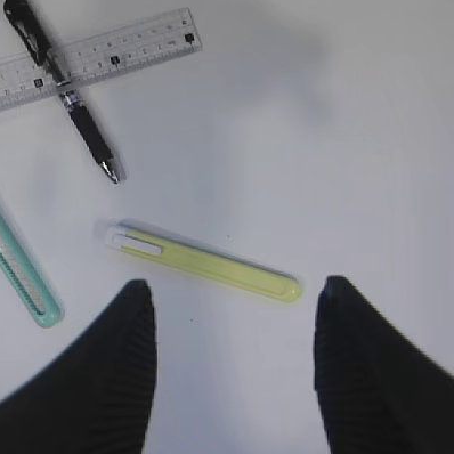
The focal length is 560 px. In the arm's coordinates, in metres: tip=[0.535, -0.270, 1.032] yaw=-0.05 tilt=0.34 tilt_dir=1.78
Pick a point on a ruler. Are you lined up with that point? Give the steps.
Ruler: at (0, 84)
Going straight down, the gripper lands at: (257, 181)
Gap right in the image ≈ -0.162 m
Gap up in the image ≈ 0.061 m
Image right, in the arm's axes = (cos(yaw), sin(yaw)) = (cos(-0.05), sin(-0.05)) = (0.999, -0.050)
Image up, in the arm's axes = (-sin(yaw), cos(yaw)) = (0.050, 0.999)
Move = gap right × image right + gap up × image up = -0.162 × (0.999, -0.050) + 0.061 × (0.050, 0.999) = (-0.159, 0.069) m
New position = tip + move = (0.535, -0.270) + (-0.159, 0.069) = (0.376, -0.201) m
Length of the move = √((-0.159)² + 0.069²) = 0.173 m
Lined up (within 0.02 m)? 0.173 ≥ 0.02, so no
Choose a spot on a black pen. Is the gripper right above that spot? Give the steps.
Black pen: at (18, 10)
Going straight down, the gripper lands at: (257, 181)
Gap right in the image ≈ -0.153 m
Gap up in the image ≈ 0.109 m
Image right, in the arm's axes = (cos(yaw), sin(yaw)) = (cos(-0.05), sin(-0.05)) = (0.999, -0.050)
Image up, in the arm's axes = (-sin(yaw), cos(yaw)) = (0.050, 0.999)
Move = gap right × image right + gap up × image up = -0.153 × (0.999, -0.050) + 0.109 × (0.050, 0.999) = (-0.147, 0.117) m
New position = tip + move = (0.535, -0.270) + (-0.147, 0.117) = (0.388, -0.153) m
Length of the move = √((-0.147)² + 0.117²) = 0.188 m
Lined up (within 0.02 m)? 0.188 ≥ 0.02, so no
